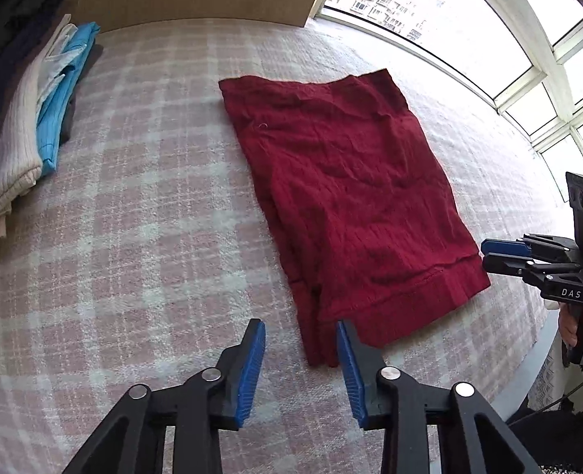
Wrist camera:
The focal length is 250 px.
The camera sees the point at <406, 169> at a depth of 0.205m.
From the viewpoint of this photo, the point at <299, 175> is 0.176m away.
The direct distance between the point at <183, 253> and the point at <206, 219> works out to 0.026m.
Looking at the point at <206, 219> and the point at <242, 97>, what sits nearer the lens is the point at <206, 219>.
